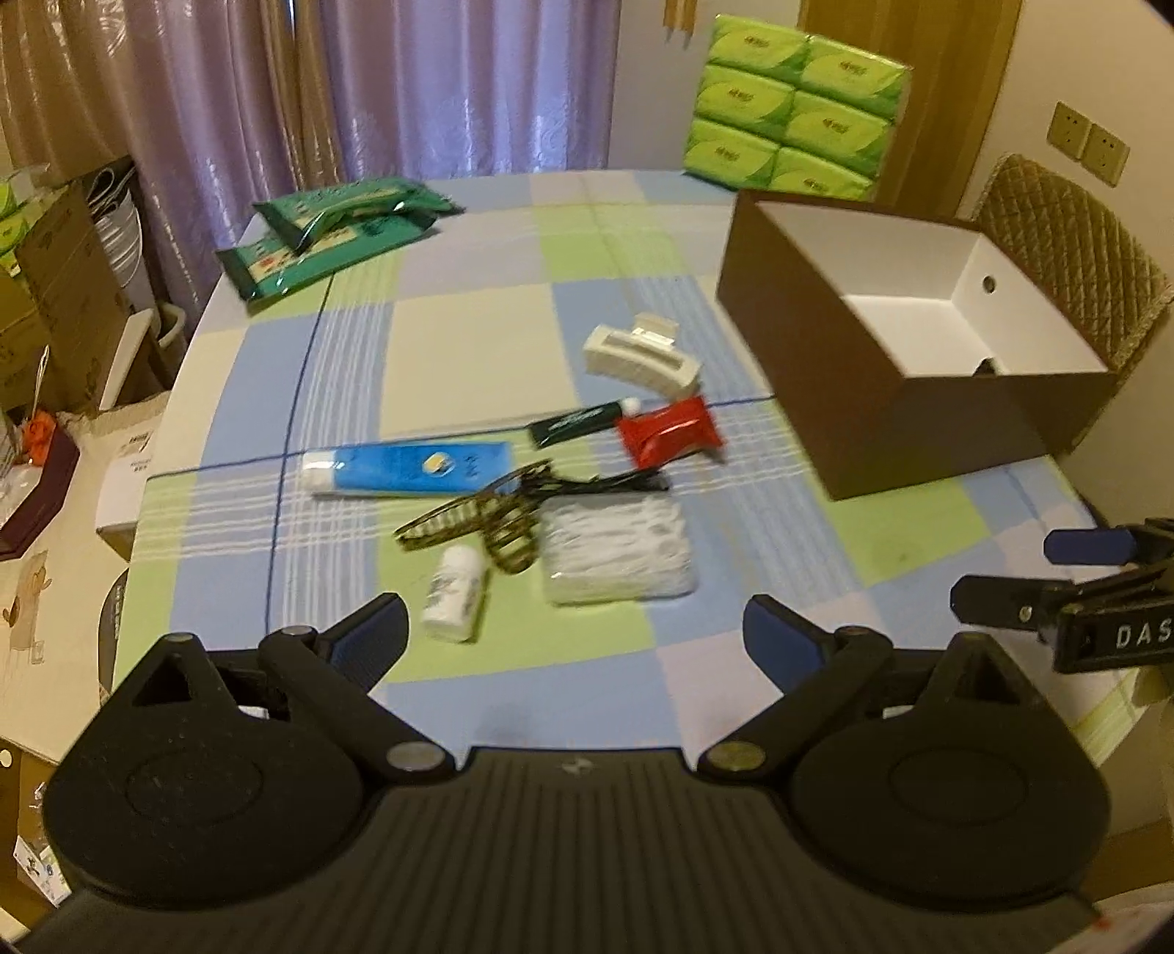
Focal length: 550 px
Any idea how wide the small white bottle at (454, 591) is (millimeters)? approximately 28 millimeters
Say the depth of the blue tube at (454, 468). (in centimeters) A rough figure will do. approximately 35 centimeters
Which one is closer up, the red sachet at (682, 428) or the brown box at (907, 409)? the brown box
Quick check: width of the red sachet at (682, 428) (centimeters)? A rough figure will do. approximately 3 centimeters
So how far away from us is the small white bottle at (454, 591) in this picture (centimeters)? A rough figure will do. approximately 27 centimeters
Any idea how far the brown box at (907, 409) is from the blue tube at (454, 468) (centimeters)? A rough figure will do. approximately 29 centimeters
